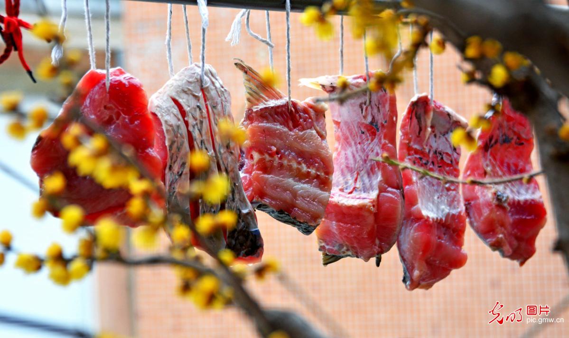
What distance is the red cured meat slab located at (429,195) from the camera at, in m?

1.41

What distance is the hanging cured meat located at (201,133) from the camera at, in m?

1.19

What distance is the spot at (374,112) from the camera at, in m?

1.37

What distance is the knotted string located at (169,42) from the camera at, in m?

1.28

